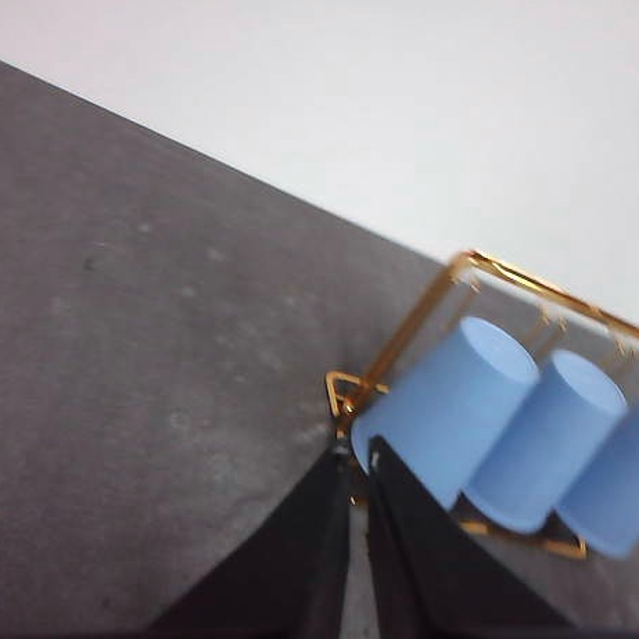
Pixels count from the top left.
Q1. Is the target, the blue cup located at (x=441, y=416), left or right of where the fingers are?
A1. Right

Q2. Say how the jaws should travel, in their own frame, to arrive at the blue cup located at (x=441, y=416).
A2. 4.8 cm right, 11.8 cm down, 21.8 cm forward

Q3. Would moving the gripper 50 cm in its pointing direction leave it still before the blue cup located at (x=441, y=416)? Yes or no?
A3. No

